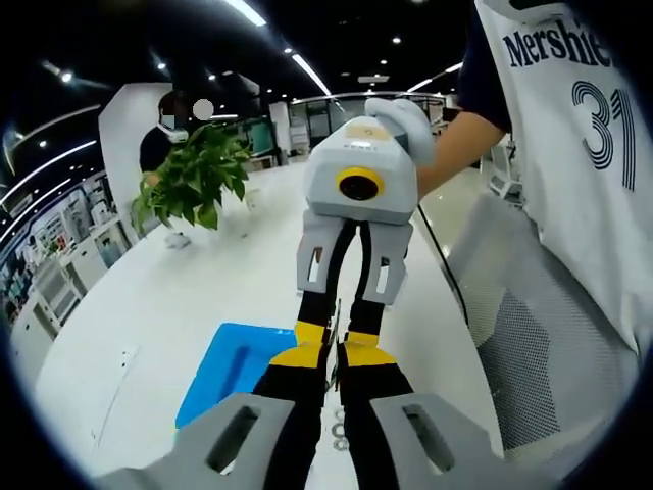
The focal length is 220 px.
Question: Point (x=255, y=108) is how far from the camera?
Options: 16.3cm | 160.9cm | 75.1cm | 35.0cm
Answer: 160.9cm

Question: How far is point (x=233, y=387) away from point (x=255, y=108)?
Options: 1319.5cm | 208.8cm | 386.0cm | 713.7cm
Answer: 208.8cm

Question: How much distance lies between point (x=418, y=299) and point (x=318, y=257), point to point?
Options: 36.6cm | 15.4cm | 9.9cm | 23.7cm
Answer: 23.7cm

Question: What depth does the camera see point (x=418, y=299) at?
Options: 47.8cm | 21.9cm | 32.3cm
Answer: 32.3cm

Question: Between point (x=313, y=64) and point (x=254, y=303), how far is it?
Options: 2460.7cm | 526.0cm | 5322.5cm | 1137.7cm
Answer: 526.0cm

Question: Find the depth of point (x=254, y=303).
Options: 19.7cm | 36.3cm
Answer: 36.3cm

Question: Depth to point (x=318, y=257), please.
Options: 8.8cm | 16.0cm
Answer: 16.0cm

